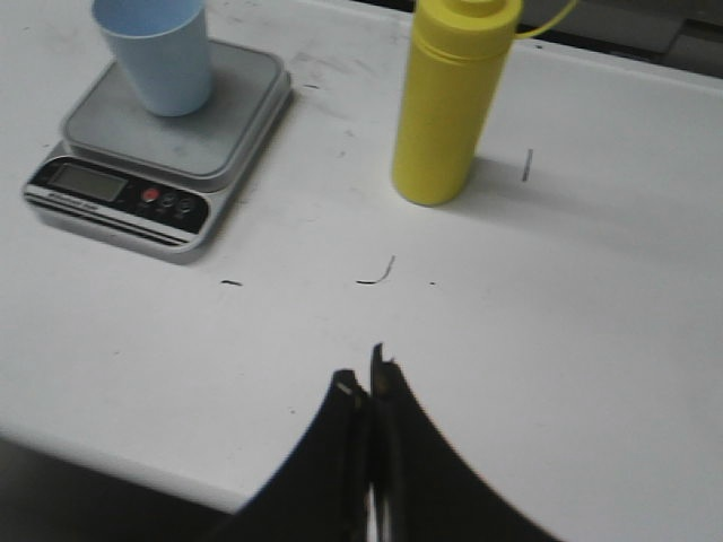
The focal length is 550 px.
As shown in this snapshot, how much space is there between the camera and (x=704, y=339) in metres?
0.399

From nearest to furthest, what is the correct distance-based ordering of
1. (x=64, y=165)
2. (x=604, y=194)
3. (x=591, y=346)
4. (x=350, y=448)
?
(x=350, y=448) → (x=591, y=346) → (x=64, y=165) → (x=604, y=194)

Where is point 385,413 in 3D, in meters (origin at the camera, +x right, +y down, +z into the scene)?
(0.005, 0.026, 0.091)

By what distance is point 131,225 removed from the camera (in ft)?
1.344

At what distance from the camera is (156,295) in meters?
0.402

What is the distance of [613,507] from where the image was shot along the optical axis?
1.109 feet

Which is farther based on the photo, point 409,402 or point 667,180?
point 667,180

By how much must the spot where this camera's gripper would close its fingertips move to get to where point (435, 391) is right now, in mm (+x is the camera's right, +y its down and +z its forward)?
(49, 57, 256)

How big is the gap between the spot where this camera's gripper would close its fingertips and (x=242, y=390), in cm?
27.0

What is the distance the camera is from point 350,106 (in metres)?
0.509

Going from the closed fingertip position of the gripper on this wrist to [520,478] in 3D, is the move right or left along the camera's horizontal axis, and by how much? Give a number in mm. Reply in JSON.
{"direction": "right", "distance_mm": 97}

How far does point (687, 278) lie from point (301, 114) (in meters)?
0.342

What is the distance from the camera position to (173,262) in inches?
16.37

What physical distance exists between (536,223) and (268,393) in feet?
0.813

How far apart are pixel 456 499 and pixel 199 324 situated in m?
0.347

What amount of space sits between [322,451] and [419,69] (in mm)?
307

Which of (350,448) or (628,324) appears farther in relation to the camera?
(628,324)

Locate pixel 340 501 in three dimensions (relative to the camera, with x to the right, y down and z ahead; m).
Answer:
(-0.002, 0.030, 0.068)

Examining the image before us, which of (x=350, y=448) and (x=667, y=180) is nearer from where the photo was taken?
(x=350, y=448)

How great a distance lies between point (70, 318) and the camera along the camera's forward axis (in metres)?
0.390

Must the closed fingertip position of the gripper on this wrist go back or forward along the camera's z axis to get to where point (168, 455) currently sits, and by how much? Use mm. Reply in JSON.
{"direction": "forward", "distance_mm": 228}

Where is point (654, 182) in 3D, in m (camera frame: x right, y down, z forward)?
(0.251, -0.064, 0.475)

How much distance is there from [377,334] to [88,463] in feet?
0.653

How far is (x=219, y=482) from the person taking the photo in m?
0.337

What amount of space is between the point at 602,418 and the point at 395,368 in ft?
1.018

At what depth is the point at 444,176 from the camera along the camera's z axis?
42.4 centimetres

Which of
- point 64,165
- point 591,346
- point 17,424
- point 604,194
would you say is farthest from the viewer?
point 604,194
